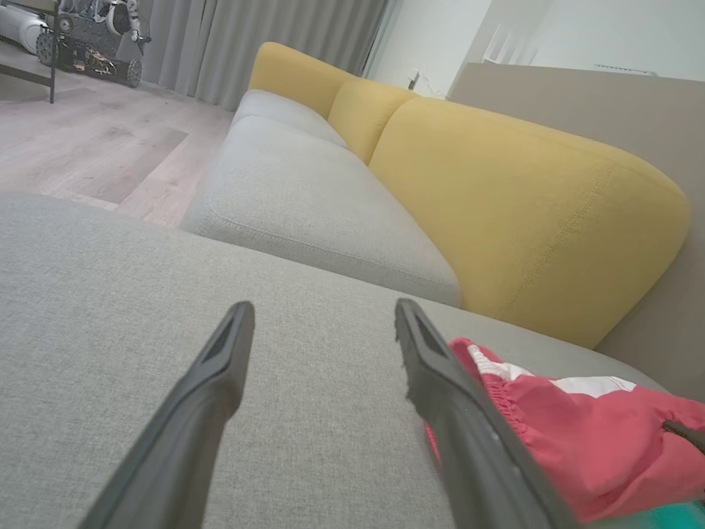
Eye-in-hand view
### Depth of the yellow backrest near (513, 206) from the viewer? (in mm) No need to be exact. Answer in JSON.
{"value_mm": 763}

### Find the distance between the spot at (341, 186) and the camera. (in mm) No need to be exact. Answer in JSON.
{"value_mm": 897}

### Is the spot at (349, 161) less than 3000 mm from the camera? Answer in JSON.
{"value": true}

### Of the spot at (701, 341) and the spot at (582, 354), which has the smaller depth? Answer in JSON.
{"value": "spot at (582, 354)"}

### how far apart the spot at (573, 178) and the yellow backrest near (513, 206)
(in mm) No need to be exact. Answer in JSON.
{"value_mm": 117}

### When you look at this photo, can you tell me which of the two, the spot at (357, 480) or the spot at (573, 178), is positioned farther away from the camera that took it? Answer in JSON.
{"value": "spot at (573, 178)"}

